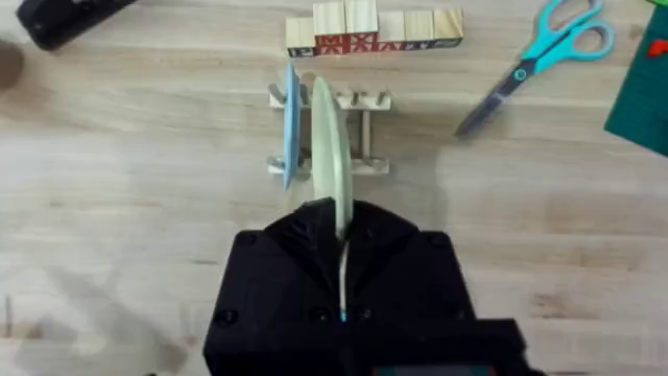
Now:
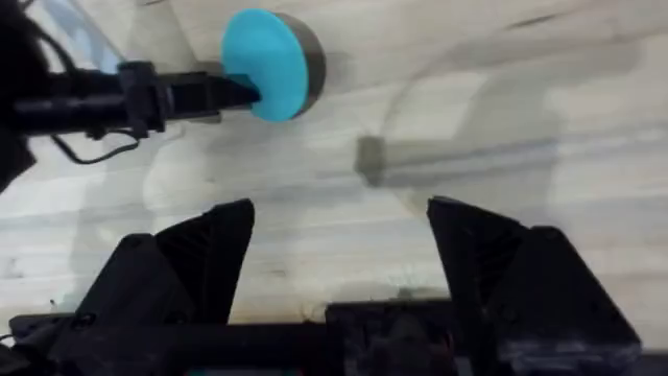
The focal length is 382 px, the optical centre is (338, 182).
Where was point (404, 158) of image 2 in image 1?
out of view
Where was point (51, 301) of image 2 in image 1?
out of view
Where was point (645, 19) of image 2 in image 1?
out of view
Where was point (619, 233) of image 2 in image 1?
out of view
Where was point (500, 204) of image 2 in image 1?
out of view
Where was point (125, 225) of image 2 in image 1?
out of view
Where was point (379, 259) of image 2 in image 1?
out of view
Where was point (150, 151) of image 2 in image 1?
out of view
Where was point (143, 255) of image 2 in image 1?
on the gripper
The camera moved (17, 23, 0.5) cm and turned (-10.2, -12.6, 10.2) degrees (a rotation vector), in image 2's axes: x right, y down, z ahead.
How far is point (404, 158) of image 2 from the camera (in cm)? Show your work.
Match in image 1: out of view, so can't triangulate
Estimated depth ≈ 41.3 cm
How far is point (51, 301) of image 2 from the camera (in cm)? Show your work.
Match in image 1: out of view, so can't triangulate
Estimated depth ≈ 56.0 cm
